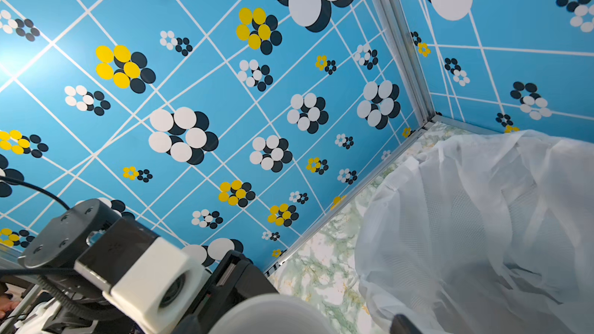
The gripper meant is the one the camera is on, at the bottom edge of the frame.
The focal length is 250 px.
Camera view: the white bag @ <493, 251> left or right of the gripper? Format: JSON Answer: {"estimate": "right"}
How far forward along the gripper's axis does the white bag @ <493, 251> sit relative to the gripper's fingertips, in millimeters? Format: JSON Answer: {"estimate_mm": 243}
